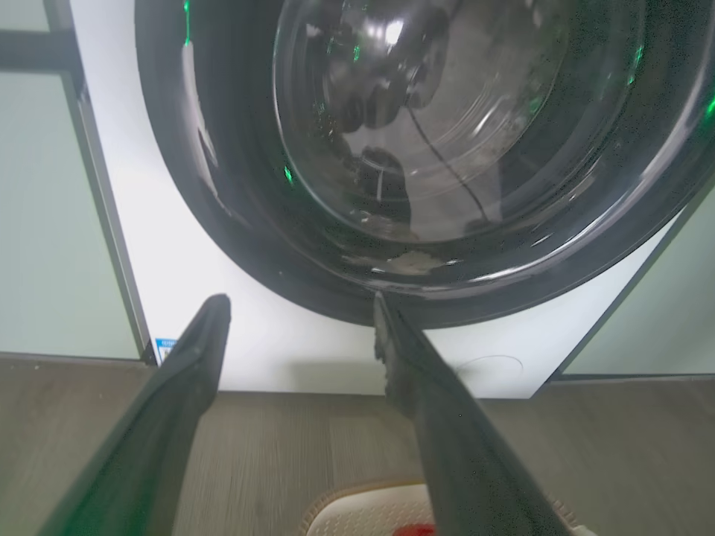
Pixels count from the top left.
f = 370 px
Between pixel (x=113, y=302) and pixel (x=102, y=216), which is nearer the lens? Tell me briefly.
Answer:
Of pixel (x=113, y=302) and pixel (x=102, y=216), the one nearer the lens is pixel (x=102, y=216).
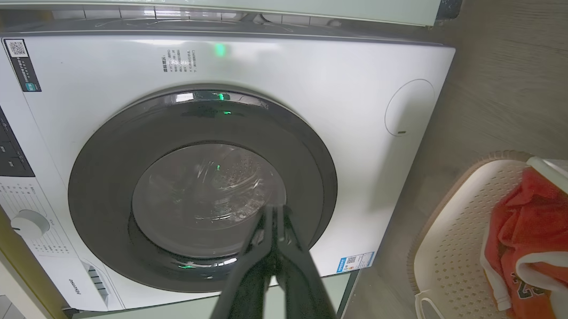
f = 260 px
Between pixel (x=220, y=238) and pixel (x=194, y=97), which is nearer the lens? Tell me briefly.
Answer:
Of pixel (x=220, y=238) and pixel (x=194, y=97), the one nearer the lens is pixel (x=194, y=97).
